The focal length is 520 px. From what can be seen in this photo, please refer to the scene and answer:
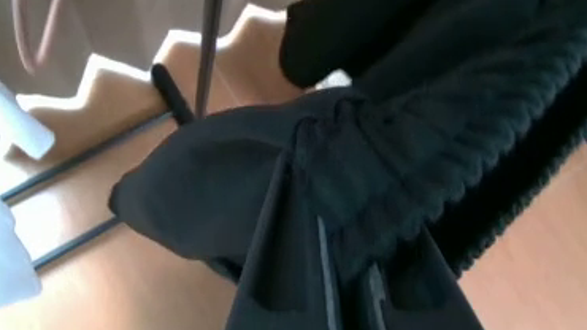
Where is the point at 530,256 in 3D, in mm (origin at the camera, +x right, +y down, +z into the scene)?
(638, 245, 1380)

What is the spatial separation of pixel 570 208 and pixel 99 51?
4.287ft

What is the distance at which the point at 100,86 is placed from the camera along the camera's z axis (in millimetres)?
1247

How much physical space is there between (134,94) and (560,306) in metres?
1.23

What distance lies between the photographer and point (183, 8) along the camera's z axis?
118.6 cm

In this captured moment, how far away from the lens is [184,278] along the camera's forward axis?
1178 mm

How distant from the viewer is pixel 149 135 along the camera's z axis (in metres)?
1.24

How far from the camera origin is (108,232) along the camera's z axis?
3.825 ft

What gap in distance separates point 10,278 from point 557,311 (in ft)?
4.24

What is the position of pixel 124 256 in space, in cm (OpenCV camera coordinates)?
(-38.2, 20.7, 116.1)

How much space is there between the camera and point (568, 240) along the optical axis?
1.42 meters

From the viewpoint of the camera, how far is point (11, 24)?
79.9 cm

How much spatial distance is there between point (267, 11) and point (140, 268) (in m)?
0.73

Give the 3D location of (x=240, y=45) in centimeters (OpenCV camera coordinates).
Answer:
(-13.7, -31.0, 134.8)

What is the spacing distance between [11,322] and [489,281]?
1.14 meters

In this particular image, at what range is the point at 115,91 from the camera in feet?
4.11

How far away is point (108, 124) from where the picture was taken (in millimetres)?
1228
